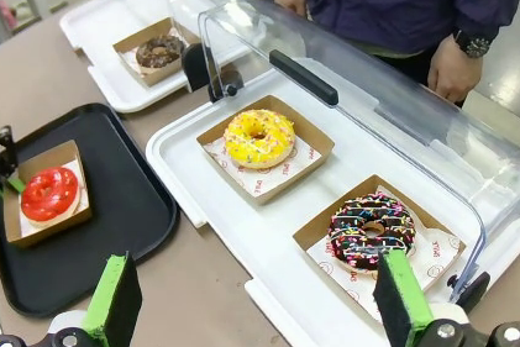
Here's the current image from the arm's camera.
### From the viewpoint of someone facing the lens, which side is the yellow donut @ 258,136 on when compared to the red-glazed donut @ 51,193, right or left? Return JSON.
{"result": "left"}

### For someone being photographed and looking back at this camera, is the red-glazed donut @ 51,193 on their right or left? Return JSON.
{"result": "right"}

